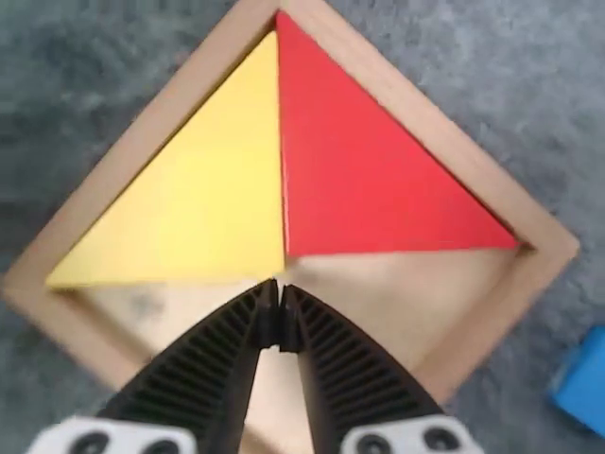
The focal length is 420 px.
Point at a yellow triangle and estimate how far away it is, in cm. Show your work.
Position in the image: (198, 218)
Edges: (157, 155), (282, 269)
Span in the image = sqrt((282 - 157)**2 + (269 - 155)**2) = 169 px
Real span ~ 4.8 cm
Distance from the camera = focal length * real span / span in the image = 420 * 4.8 / 169 = 11.9 cm
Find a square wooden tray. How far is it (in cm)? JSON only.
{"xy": [440, 323], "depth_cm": 13.4}
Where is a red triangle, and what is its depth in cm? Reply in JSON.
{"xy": [366, 191], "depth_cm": 12.5}
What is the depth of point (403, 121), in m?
0.125
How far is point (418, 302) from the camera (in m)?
0.133
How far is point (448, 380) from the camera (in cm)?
12.9
